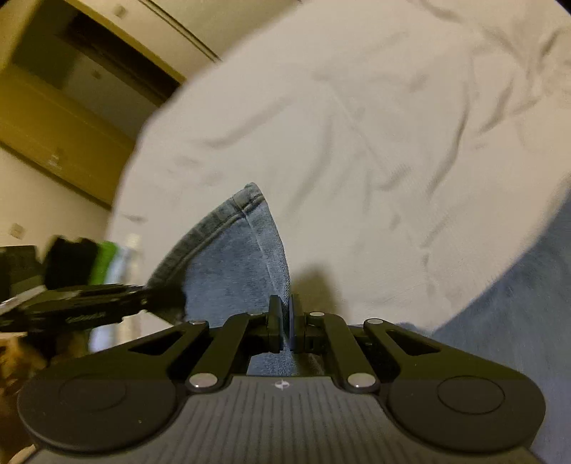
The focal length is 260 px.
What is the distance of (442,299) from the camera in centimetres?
16.1

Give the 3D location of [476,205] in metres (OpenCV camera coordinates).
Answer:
(0.160, -0.028, 0.175)

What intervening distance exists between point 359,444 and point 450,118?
319mm

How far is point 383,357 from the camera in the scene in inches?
2.72

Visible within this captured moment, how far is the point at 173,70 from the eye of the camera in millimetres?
1659

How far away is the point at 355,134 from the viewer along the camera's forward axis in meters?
0.308

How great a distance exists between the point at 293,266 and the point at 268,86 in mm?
407

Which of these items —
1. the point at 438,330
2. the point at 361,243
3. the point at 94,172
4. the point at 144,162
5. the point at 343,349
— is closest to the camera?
the point at 343,349

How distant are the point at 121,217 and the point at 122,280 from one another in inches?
11.08

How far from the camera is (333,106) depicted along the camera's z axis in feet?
1.163

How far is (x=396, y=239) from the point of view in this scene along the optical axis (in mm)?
212

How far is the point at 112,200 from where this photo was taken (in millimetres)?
1761

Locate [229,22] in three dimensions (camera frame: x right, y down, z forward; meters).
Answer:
(-0.372, -1.559, 1.413)

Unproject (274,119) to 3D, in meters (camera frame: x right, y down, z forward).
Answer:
(-0.012, -0.204, 0.419)

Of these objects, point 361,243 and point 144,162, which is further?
point 144,162

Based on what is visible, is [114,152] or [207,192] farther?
[114,152]

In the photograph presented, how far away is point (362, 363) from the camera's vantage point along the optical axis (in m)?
0.063

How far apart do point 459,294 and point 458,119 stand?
0.203 metres

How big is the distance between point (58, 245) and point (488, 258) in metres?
0.684

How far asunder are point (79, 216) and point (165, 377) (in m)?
2.155

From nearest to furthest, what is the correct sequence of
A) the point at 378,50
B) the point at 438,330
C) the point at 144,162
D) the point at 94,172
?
the point at 438,330, the point at 378,50, the point at 144,162, the point at 94,172

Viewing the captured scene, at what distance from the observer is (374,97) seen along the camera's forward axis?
0.318 meters

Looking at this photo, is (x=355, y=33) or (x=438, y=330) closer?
(x=438, y=330)
